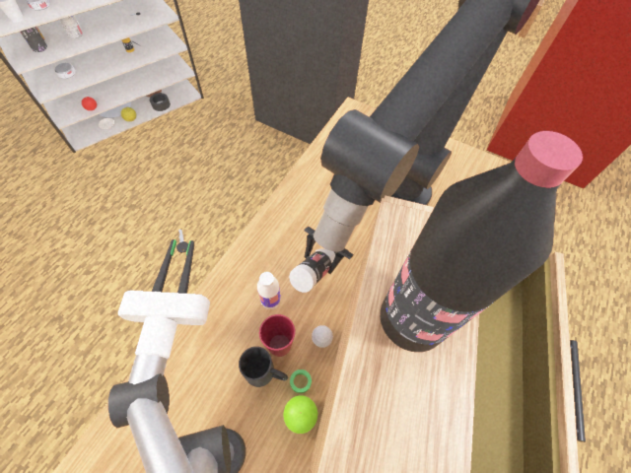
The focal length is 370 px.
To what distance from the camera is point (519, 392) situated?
52.8 cm

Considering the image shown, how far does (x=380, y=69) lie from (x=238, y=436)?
243.7 cm

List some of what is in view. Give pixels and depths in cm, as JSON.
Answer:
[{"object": "cup", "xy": [277, 334], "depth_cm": 85.7}, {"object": "bottle", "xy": [312, 270], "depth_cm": 67.1}]

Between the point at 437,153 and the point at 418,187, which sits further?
the point at 418,187

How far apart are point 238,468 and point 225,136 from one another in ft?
5.991

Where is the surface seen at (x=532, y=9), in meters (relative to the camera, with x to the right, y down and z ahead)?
(0.411, -0.430, 0.696)

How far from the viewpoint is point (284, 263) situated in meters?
0.957

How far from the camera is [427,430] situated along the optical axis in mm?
415

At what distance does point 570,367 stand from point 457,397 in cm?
16.2

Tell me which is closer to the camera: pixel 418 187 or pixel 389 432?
pixel 389 432

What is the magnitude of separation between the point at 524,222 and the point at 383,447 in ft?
0.989

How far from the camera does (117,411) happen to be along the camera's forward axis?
588 millimetres

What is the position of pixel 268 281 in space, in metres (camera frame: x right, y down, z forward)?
(-0.100, 0.096, 0.789)

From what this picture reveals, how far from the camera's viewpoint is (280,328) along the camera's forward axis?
2.723 ft

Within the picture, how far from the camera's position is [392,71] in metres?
2.514

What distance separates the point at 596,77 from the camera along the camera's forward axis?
1.610 m

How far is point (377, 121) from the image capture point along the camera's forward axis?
58.5 cm

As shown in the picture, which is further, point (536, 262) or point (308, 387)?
point (308, 387)
